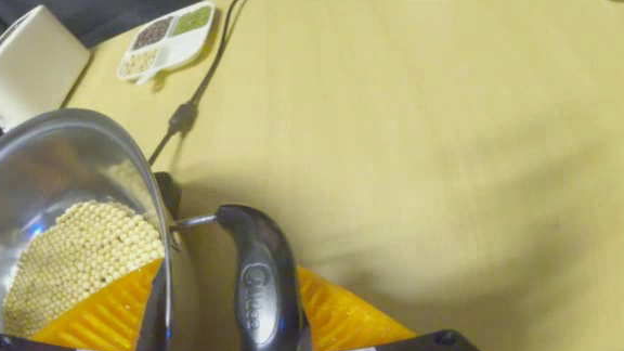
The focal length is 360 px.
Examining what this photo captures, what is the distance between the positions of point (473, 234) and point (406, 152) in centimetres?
9.4

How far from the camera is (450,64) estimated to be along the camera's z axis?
302 mm

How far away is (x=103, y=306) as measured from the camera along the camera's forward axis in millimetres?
95

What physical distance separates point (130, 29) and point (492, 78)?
66.8 centimetres

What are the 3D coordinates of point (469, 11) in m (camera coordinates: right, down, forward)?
(0.193, -0.193, 0.327)

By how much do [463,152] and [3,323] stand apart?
39.4cm

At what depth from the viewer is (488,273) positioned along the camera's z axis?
0.203m

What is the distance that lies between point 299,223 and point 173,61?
0.319m

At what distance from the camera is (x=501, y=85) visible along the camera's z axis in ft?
0.891

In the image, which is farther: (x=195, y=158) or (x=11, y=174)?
(x=195, y=158)

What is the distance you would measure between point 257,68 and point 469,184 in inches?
10.79

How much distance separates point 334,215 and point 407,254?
67mm

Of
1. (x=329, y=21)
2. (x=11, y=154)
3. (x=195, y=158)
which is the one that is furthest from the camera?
(x=329, y=21)

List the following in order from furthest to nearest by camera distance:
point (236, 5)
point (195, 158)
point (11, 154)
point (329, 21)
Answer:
point (236, 5), point (329, 21), point (195, 158), point (11, 154)

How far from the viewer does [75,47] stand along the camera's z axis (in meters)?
0.494

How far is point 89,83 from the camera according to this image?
19.63 inches

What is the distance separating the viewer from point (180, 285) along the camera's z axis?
0.119m

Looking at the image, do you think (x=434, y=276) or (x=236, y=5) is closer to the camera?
(x=434, y=276)

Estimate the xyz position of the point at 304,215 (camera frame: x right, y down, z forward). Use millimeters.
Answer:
(-5, 35, 272)

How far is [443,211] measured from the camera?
0.240 meters

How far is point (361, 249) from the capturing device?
0.804ft

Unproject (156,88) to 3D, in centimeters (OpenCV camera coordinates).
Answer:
(-20.8, -13.2, 42.2)
